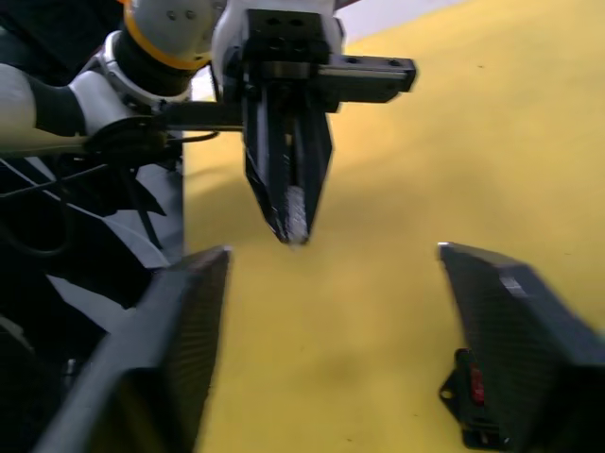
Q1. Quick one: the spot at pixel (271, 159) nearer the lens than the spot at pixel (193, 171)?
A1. Yes.

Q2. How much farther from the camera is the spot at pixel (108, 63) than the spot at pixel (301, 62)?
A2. 0.126 metres farther.

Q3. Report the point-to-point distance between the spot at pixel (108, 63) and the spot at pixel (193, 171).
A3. Roughly 0.169 metres in a straight line.

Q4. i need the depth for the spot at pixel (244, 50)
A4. Estimated at 0.147 metres.

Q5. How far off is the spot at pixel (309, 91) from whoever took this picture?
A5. Depth: 0.162 metres.

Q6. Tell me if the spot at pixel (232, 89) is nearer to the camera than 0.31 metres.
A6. Yes.

